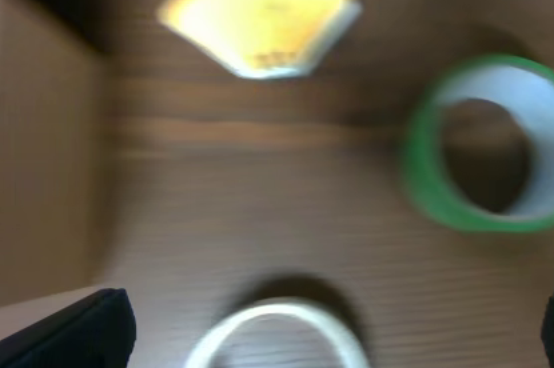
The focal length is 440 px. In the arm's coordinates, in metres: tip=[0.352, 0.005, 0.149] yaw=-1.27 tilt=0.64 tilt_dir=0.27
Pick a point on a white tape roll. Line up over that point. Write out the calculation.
White tape roll: at (299, 310)
Spot straight below the gripper: (329, 279)
Gap right in the image ≈ -0.016 m
Gap up in the image ≈ -0.016 m
Image right, in the arm's axes = (cos(yaw), sin(yaw)) = (cos(-1.27), sin(-1.27)) = (0.296, -0.955)
Image up, in the arm's axes = (-sin(yaw), cos(yaw)) = (0.955, 0.296)
Move = gap right × image right + gap up × image up = -0.016 × (0.296, -0.955) + (-0.016) × (0.955, 0.296) = (-0.020, 0.011) m
New position = tip + move = (0.352, 0.005) + (-0.020, 0.011) = (0.332, 0.016) m
Distance to move = √((-0.020)² + 0.011²) = 0.023 m
Lined up already (within 0.02 m)? 0.023 ≥ 0.02, so no
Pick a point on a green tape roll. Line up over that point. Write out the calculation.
Green tape roll: at (503, 79)
Spot straight below the gripper: (329, 279)
Gap right in the image ≈ 0.095 m
Gap up in the image ≈ 0.110 m
Image right, in the arm's axes = (cos(yaw), sin(yaw)) = (cos(-1.27), sin(-1.27)) = (0.296, -0.955)
Image up, in the arm's axes = (-sin(yaw), cos(yaw)) = (0.955, 0.296)
Move = gap right × image right + gap up × image up = 0.095 × (0.296, -0.955) + 0.110 × (0.955, 0.296) = (0.133, -0.058) m
New position = tip + move = (0.352, 0.005) + (0.133, -0.058) = (0.485, -0.053) m
Distance to move = √(0.133² + (-0.058)²) = 0.145 m
Lined up already (within 0.02 m)? 0.145 ≥ 0.02, so no
